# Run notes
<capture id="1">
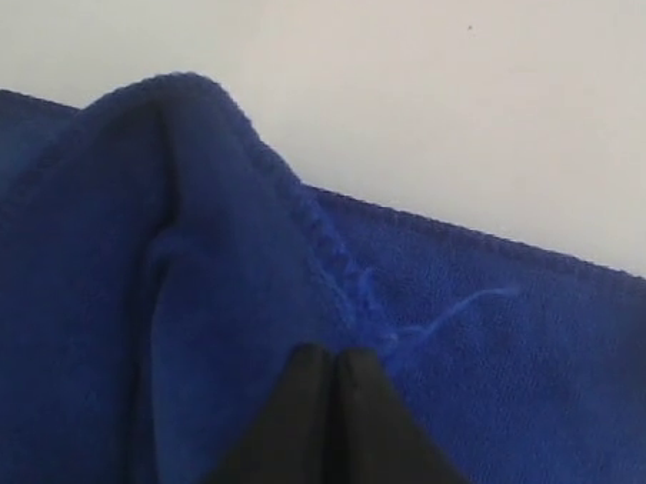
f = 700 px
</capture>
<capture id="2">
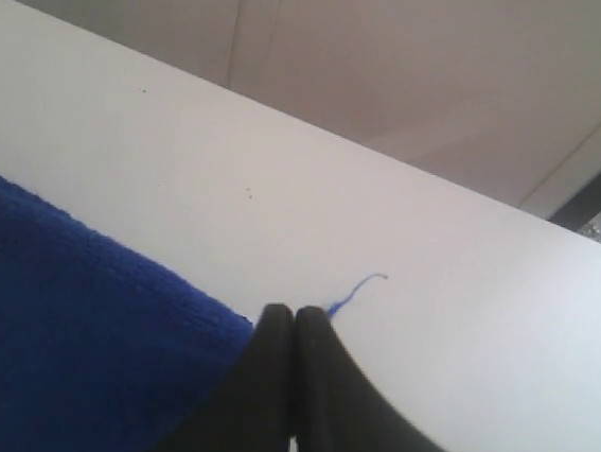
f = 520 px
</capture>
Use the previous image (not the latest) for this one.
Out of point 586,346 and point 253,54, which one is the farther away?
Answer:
point 253,54
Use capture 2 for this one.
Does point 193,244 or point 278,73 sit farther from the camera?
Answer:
point 278,73
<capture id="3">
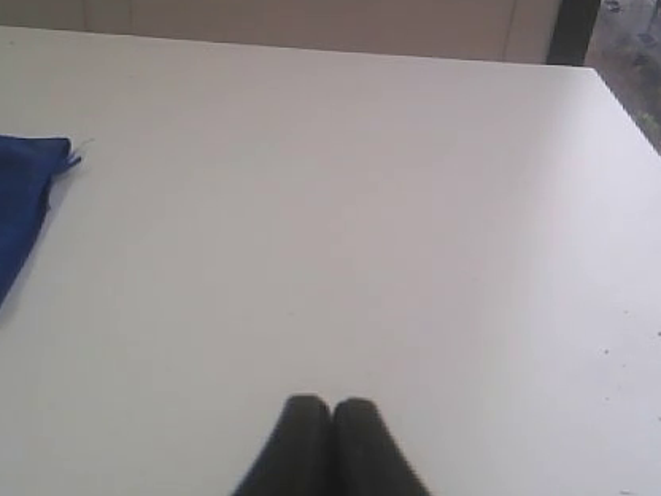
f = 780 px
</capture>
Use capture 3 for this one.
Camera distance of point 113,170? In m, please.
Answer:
0.506
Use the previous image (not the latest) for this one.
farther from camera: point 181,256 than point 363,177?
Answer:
no
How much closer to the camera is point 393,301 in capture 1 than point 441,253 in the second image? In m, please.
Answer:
0.165
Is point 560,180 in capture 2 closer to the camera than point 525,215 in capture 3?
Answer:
no
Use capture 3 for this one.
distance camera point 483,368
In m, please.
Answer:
0.376
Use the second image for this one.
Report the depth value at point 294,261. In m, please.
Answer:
0.348
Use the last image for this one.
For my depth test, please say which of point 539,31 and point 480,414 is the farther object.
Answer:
point 539,31
